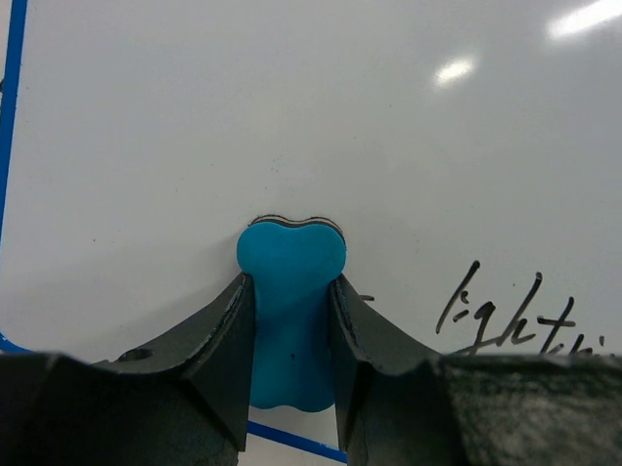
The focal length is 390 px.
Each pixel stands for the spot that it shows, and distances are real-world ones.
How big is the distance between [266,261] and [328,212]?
0.117ft

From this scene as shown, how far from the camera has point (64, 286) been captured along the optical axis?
0.557ft

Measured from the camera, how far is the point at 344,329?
3.63 inches

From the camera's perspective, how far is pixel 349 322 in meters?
0.097

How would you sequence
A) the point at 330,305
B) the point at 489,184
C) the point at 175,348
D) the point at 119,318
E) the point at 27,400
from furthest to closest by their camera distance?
1. the point at 119,318
2. the point at 489,184
3. the point at 330,305
4. the point at 175,348
5. the point at 27,400

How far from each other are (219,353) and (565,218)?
5.67 inches

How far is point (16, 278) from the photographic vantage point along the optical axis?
0.171 meters

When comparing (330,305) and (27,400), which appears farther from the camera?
(330,305)

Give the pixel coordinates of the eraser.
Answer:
(291, 310)

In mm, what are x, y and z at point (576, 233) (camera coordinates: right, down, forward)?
(105, 0, 152)

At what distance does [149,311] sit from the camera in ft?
0.551

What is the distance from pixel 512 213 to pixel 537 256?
0.021 m

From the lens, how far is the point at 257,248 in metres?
0.134

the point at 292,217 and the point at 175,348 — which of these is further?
the point at 292,217

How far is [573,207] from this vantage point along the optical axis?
15.0 cm

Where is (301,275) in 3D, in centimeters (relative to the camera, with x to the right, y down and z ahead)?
(-0.3, 1.4, 13.2)

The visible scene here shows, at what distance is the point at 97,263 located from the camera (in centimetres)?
16.7

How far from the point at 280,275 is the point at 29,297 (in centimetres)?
12.4
